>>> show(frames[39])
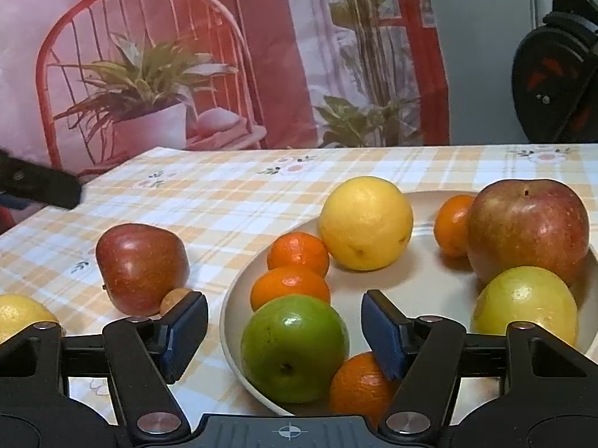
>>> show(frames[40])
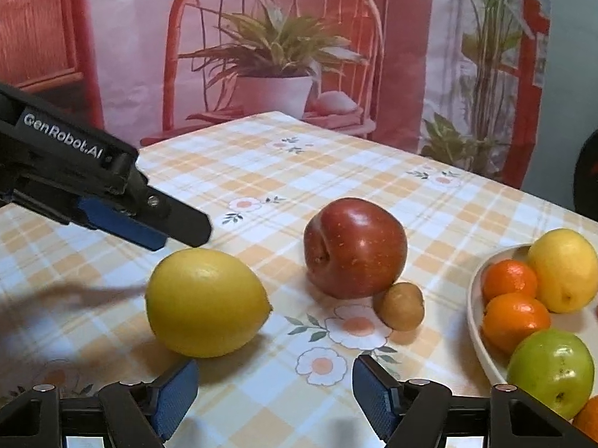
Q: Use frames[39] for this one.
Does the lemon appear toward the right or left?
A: left
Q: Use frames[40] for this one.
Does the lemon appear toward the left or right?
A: left
